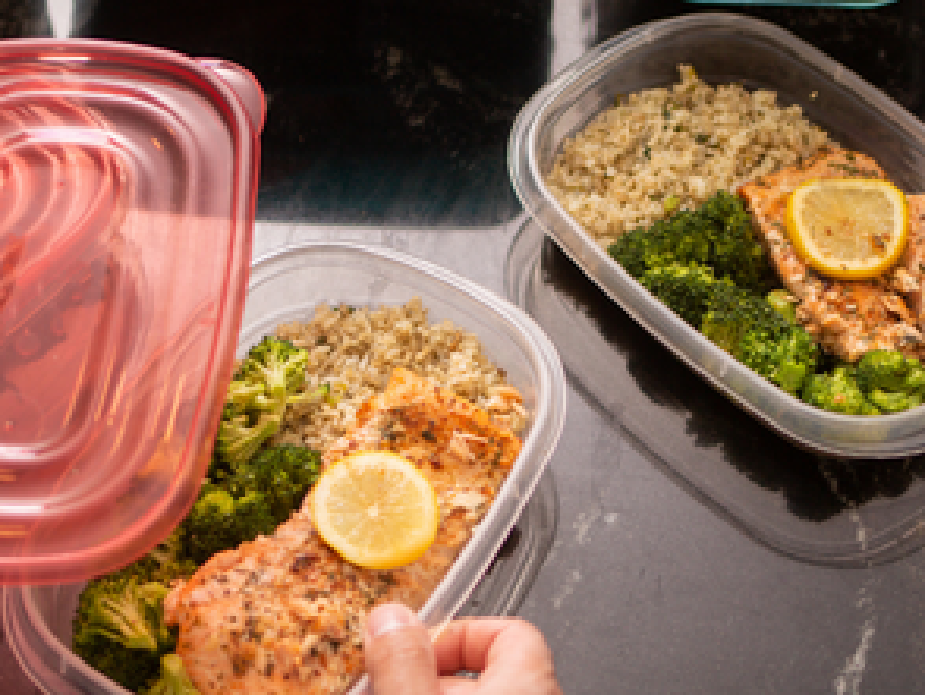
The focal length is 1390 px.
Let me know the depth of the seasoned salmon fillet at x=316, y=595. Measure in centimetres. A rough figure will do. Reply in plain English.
From where the picture was taken, the seasoned salmon fillet at x=316, y=595 is about 48 cm away.
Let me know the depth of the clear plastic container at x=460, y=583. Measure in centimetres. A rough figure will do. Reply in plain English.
From where the picture was taken, the clear plastic container at x=460, y=583 is about 50 cm away.
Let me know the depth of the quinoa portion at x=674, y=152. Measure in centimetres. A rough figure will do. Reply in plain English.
From where the picture was taken, the quinoa portion at x=674, y=152 is about 58 cm away.
